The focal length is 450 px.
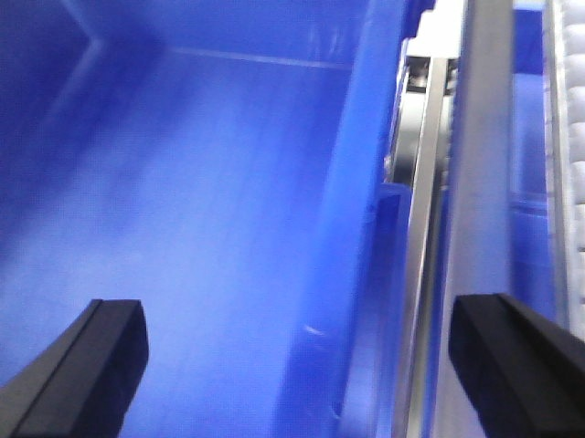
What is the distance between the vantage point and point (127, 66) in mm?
418

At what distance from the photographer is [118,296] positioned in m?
0.305

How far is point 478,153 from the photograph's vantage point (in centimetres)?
30.6

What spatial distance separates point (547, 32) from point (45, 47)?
1.393 ft

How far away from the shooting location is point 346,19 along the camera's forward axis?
0.343 metres

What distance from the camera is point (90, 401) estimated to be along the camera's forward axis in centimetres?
8.0

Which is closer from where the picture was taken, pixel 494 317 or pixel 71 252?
pixel 494 317

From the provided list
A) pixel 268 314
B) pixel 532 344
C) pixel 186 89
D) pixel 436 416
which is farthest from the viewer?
pixel 186 89

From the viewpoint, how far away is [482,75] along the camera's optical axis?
1.135 feet

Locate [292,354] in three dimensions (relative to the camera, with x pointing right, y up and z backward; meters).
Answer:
(0.000, -0.050, -0.152)

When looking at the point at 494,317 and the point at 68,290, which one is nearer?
the point at 494,317

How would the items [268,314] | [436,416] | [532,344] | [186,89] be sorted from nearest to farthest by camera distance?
[532,344] < [436,416] < [268,314] < [186,89]

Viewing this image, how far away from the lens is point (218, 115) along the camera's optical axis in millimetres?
379

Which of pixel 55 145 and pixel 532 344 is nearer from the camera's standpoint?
pixel 532 344

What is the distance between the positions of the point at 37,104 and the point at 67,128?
0.117 feet

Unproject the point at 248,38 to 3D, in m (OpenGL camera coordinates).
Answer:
(-0.038, 0.143, -0.387)

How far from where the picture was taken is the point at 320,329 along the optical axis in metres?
0.154

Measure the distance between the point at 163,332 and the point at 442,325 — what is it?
173mm

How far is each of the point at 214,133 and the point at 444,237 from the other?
0.199m

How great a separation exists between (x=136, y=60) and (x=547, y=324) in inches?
16.21

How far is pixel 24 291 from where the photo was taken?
0.321 m

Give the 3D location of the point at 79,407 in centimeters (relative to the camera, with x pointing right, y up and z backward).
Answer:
(-3.6, -3.4, -7.6)

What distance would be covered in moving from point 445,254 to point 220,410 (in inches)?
6.43
